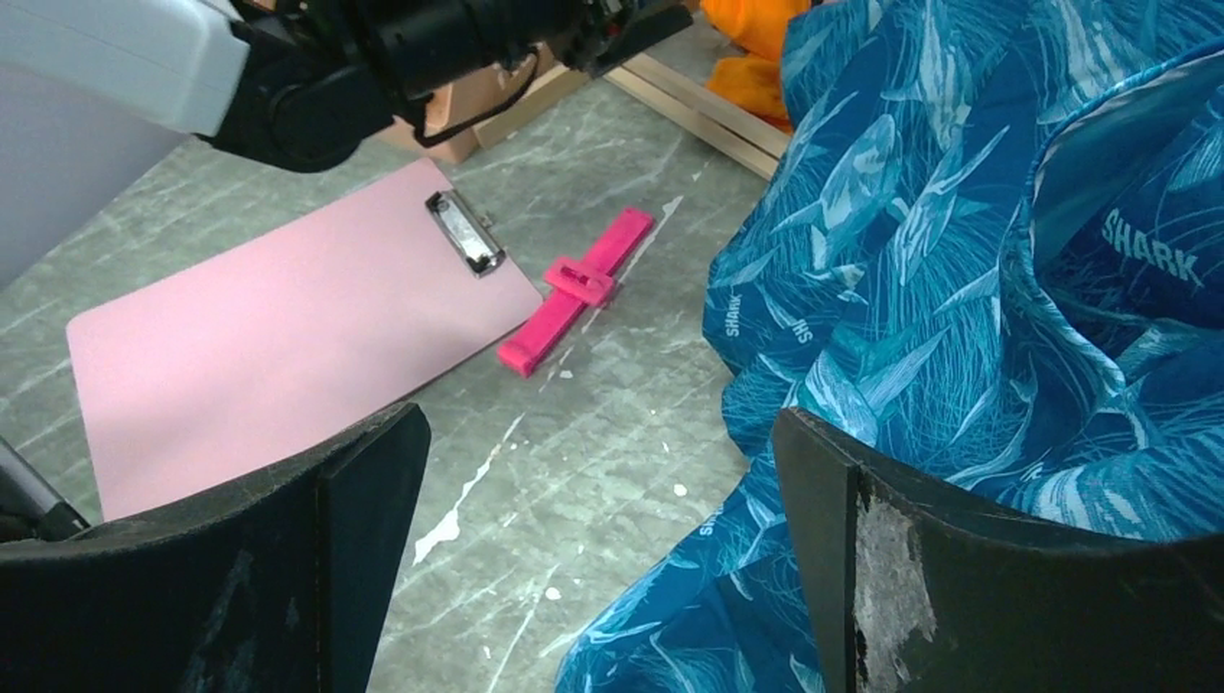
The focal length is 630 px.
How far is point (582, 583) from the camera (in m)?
0.359
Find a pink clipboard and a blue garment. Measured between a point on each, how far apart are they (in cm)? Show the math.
Pink clipboard: at (240, 360), depth: about 46.6 cm
Blue garment: at (950, 306), depth: about 28.6 cm
Difference in the image plane: about 43.8 cm
Depth difference = 46.6 - 28.6 = 18.0 cm
Straight-line distance = sqrt(difference in the image plane^2 + depth difference^2) = sqrt(43.8^2 + 18.0^2) = 47.4 cm
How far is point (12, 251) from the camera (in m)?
0.570
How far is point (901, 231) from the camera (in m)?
0.310
